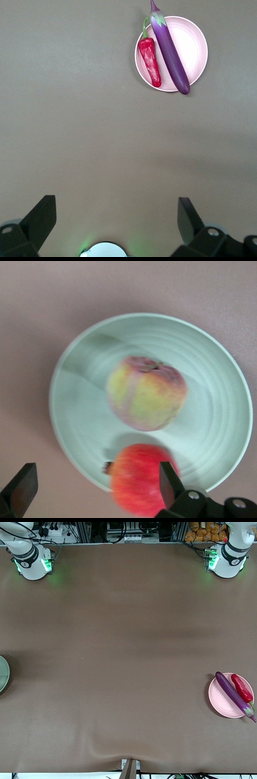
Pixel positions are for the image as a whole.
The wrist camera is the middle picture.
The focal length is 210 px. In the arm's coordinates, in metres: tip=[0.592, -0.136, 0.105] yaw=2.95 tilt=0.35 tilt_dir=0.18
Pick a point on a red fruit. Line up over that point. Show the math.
Red fruit: pixel (138, 480)
Where the gripper would land: (129, 418)
Error right in the image ≈ 0.025 m
Error up in the image ≈ -0.036 m
Image right, in the arm's axes = (cos(yaw), sin(yaw)) = (cos(2.95), sin(2.95)) = (-0.982, 0.190)
Image up, in the arm's axes = (-sin(yaw), cos(yaw)) = (-0.190, -0.982)
Move = error right * image right + error up * image up = 0.025 * (-0.982, 0.190) + (-0.036) * (-0.190, -0.982) = (-0.018, 0.040) m
Target = tip + move = (0.592, -0.136) + (-0.018, 0.040) = (0.574, -0.096) m
Length of the move = sqrt((-0.018)^2 + 0.040^2) = 0.044 m
Lined up already (within 0.02 m)? 0.044 >= 0.02, so no
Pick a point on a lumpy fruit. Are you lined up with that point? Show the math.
Lumpy fruit: pixel (145, 392)
Where the gripper would land: (129, 418)
Error right in the image ≈ 0.031 m
Error up in the image ≈ 0.052 m
Image right, in the arm's axes = (cos(yaw), sin(yaw)) = (cos(2.95), sin(2.95)) = (-0.982, 0.190)
Image up, in the arm's axes = (-sin(yaw), cos(yaw)) = (-0.190, -0.982)
Move = error right * image right + error up * image up = 0.031 * (-0.982, 0.190) + 0.052 * (-0.190, -0.982) = (-0.040, -0.045) m
Target = tip + move = (0.592, -0.136) + (-0.040, -0.045) = (0.552, -0.181) m
Length of the move = sqrt((-0.040)^2 + (-0.045)^2) = 0.060 m
Lined up (within 0.02 m)? 0.060 >= 0.02, so no
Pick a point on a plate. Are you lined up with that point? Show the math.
Plate: pixel (78, 411)
Where the gripper would land: (129, 418)
Error right in the image ≈ -0.067 m
Error up in the image ≈ 0.004 m
Image right, in the arm's axes = (cos(yaw), sin(yaw)) = (cos(2.95), sin(2.95)) = (-0.982, 0.190)
Image up, in the arm's axes = (-sin(yaw), cos(yaw)) = (-0.190, -0.982)
Move = error right * image right + error up * image up = -0.067 * (-0.982, 0.190) + 0.004 * (-0.190, -0.982) = (0.065, -0.017) m
Target = tip + move = (0.592, -0.136) + (0.065, -0.017) = (0.657, -0.153) m
Length of the move = sqrt(0.065^2 + (-0.017)^2) = 0.067 m
Lined up (within 0.02 m)? 0.067 >= 0.02, so no
